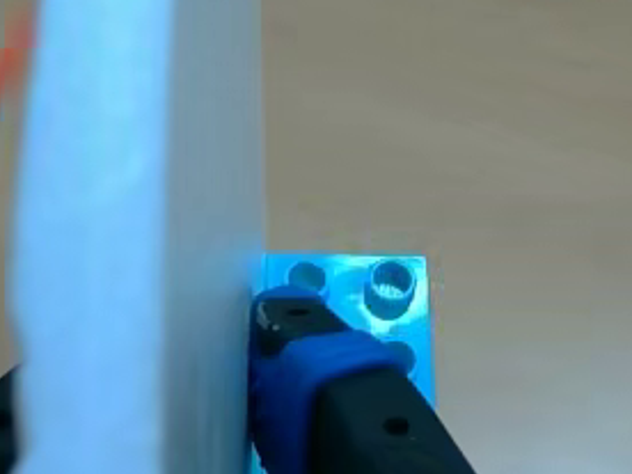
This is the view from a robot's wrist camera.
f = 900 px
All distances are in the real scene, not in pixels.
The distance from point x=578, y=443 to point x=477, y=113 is 18 centimetres.
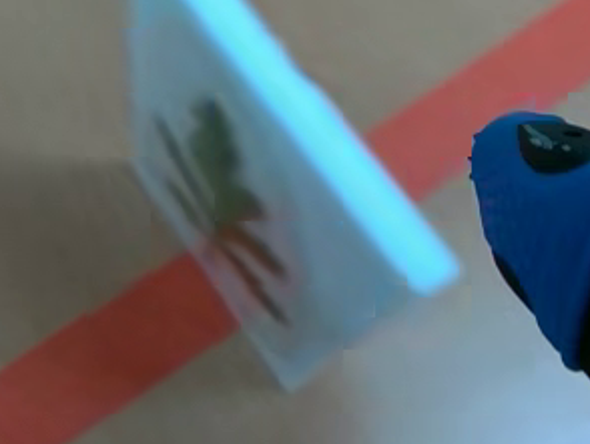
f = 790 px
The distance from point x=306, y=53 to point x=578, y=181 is 11 centimetres.
